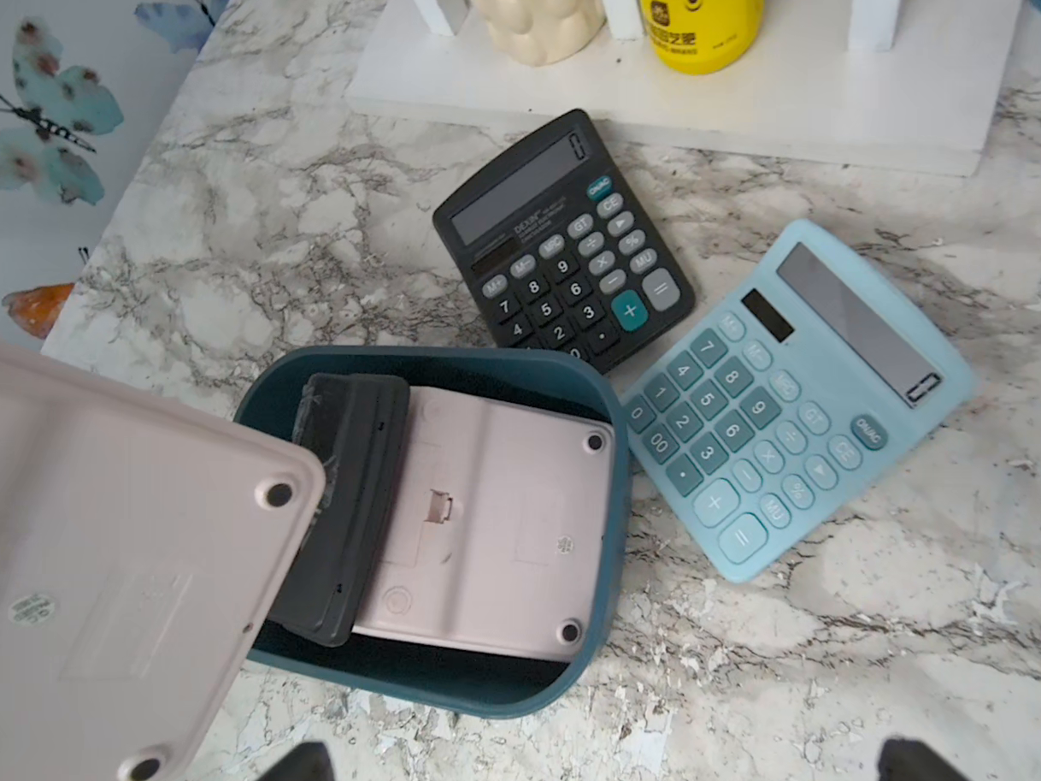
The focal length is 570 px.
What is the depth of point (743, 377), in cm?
30.4
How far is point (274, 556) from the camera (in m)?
0.185
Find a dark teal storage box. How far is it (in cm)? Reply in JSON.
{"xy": [478, 683], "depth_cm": 26.8}
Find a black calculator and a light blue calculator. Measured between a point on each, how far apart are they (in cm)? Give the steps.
Black calculator: pixel (568, 267), depth ≈ 35.2 cm
Light blue calculator: pixel (814, 377), depth ≈ 29.2 cm
Difference across the image ≈ 14.5 cm
Depth difference = 35.2 - 29.2 = 6.0 cm
Straight-line distance = sqrt(difference across the image^2 + depth difference^2) = sqrt(14.5^2 + 6.0^2) = 15.7 cm
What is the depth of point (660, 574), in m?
0.311
